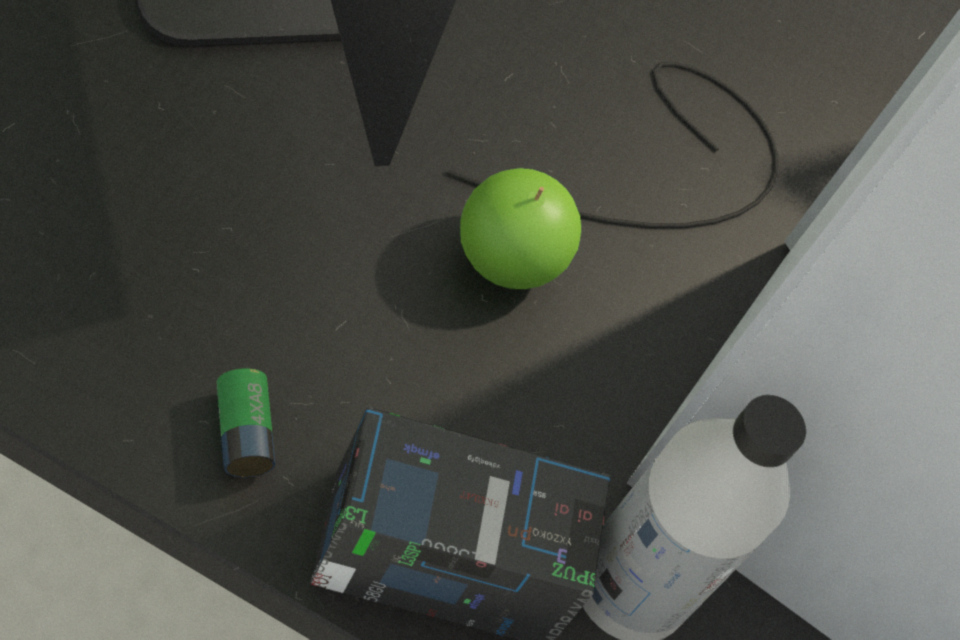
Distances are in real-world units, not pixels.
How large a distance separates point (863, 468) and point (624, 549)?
0.402 ft

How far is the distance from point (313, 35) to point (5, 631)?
0.934 metres

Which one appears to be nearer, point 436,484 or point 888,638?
point 436,484

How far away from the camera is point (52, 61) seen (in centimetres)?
108.0

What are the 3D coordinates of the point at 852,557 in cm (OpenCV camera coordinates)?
(18.8, 12.0, 97.0)

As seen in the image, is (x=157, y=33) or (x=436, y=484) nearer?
(x=436, y=484)

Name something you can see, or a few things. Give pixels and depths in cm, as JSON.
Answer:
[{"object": "battery", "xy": [245, 423], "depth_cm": 97.2}, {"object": "box", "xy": [462, 528], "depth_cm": 91.8}]

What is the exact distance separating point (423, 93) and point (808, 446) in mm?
346

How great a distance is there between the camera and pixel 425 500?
920 mm

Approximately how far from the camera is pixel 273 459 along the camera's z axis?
972 millimetres

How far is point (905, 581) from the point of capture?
95.8 centimetres

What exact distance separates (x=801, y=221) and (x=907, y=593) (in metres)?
0.259

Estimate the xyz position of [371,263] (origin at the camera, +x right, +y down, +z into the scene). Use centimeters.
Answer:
(-6.0, -3.2, 107.0)

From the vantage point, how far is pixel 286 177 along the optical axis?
108.4 centimetres

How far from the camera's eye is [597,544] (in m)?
0.933

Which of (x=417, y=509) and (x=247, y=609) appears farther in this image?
(x=247, y=609)

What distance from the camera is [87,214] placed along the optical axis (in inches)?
40.84

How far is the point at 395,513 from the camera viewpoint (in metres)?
0.913
